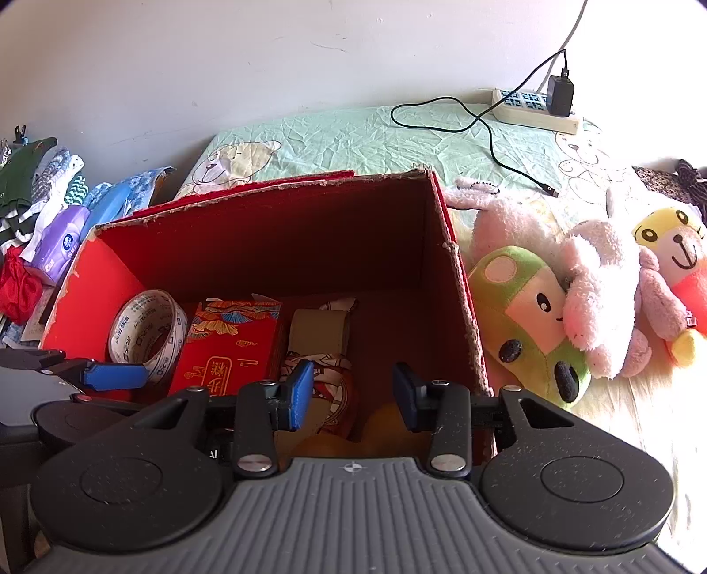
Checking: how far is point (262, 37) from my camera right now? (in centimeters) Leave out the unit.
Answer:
44.4
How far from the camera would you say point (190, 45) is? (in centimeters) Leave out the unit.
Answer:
43.6
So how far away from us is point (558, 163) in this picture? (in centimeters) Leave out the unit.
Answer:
40.9
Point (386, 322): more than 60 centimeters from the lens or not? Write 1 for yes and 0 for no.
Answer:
0
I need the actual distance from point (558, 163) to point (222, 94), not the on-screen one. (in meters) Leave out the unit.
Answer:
0.613
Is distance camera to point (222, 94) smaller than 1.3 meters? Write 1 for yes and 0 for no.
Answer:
1
